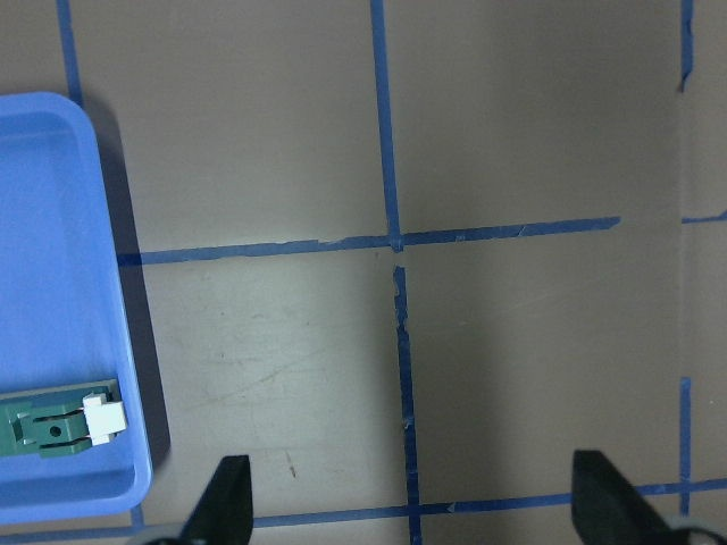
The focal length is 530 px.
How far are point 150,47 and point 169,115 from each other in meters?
0.053

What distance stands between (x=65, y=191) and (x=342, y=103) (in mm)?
231

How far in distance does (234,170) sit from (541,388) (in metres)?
0.315

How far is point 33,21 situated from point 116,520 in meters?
0.417

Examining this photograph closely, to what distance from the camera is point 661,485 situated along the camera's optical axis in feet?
1.532

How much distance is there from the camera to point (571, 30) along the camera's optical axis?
41.4cm

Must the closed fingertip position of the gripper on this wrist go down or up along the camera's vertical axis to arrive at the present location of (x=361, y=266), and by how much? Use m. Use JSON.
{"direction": "up", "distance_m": 0.063}

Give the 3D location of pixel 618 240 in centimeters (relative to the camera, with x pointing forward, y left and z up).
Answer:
(43.6, -20.8, 2.6)

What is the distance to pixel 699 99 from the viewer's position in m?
0.423

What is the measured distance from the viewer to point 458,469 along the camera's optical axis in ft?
1.508

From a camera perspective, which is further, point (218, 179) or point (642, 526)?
point (218, 179)

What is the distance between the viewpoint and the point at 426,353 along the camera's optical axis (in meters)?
0.445

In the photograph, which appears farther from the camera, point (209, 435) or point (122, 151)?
point (209, 435)

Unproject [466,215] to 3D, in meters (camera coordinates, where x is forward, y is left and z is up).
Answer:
(0.430, -0.080, 0.046)

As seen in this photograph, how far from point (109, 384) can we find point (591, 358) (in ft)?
1.317

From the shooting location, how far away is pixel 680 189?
1.417 feet

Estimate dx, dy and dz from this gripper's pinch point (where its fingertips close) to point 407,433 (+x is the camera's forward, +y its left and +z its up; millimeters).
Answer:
(294, -21, -81)

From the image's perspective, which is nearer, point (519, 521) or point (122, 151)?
point (122, 151)

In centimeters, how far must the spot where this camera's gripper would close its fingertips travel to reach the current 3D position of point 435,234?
28.9

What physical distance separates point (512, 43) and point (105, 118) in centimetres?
32.7

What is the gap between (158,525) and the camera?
18.13 inches

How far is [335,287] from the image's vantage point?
0.436 metres

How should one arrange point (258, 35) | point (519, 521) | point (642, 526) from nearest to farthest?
point (642, 526) < point (258, 35) < point (519, 521)

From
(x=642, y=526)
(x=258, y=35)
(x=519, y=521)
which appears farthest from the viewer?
(x=519, y=521)

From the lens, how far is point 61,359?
1.425 ft

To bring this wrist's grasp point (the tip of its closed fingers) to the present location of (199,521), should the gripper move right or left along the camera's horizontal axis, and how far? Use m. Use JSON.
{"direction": "left", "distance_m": 0.048}

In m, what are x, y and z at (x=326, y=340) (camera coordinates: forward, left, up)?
(0.441, 0.035, -0.058)
